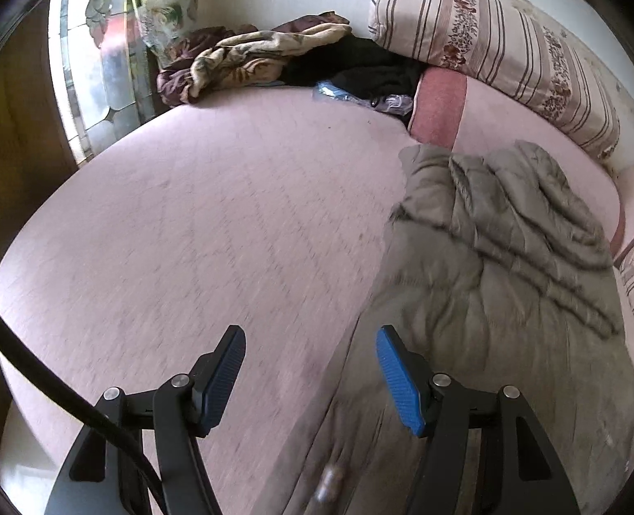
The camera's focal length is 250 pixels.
**How far away does the pink stitched cloth bed cover at pixel (214, 219) sit from the point where this was shot, in centimetres? Answer in a sentence.**
The camera is 23.5 centimeters from the pink stitched cloth bed cover at pixel (214, 219).

**If I'm looking through this camera, how far away is the spot at pixel (338, 460), in centimetres? Tell me briefly.**
9.3 centimeters or so.

**Is it the case that the spot at pixel (512, 220) is closer to the camera than the spot at pixel (304, 179)?**
yes

